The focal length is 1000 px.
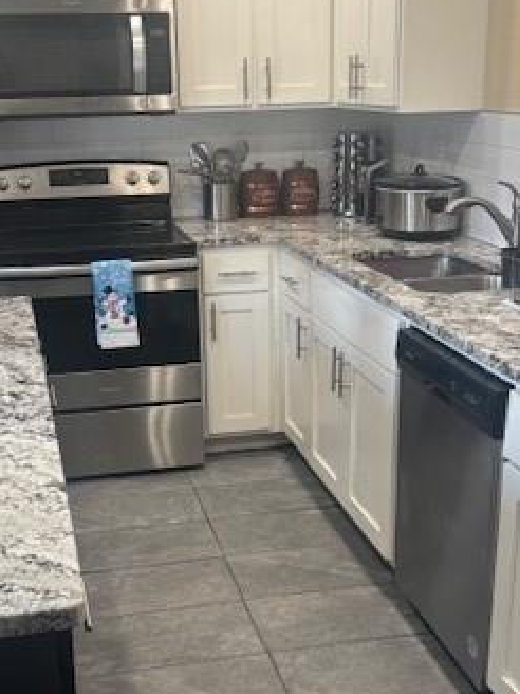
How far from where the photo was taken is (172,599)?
9.57 feet

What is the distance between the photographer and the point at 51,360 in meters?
3.70

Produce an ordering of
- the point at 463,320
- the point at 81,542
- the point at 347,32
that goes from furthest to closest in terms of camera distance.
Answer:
the point at 347,32, the point at 81,542, the point at 463,320

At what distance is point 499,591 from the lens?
2.25 meters

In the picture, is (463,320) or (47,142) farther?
(47,142)

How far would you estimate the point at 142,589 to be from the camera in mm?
2978

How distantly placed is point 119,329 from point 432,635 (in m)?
1.63

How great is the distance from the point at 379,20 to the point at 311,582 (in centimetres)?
197

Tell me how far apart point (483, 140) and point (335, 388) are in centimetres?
103

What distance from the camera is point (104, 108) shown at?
384cm

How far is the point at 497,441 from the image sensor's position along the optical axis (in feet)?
7.21

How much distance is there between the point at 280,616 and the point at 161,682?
1.51 feet

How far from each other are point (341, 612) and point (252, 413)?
131 centimetres

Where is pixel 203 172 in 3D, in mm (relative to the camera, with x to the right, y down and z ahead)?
(-231, -710, 4200)

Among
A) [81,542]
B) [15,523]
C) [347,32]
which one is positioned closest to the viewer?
[15,523]

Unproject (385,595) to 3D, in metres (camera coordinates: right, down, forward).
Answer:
(0.38, 0.74, 2.95)

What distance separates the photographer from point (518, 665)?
2.18m

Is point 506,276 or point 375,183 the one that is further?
point 375,183

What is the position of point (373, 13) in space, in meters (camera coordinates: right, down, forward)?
(0.40, -1.17, 3.69)

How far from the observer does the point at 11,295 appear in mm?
3587

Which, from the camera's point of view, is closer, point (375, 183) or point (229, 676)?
point (229, 676)

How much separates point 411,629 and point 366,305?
3.13 feet

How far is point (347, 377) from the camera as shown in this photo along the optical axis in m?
3.23
